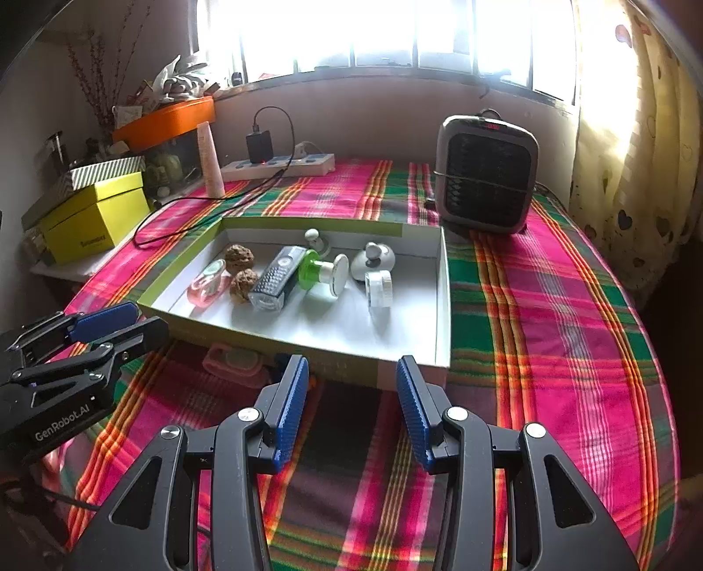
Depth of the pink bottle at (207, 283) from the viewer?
about 21.2 cm

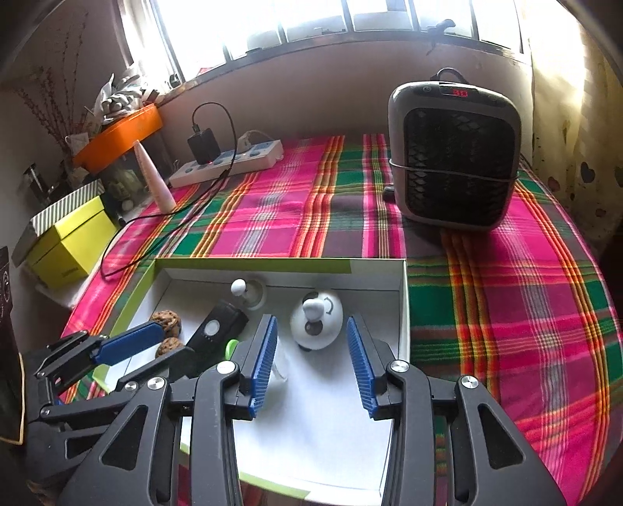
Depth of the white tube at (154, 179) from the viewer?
about 32.6 cm

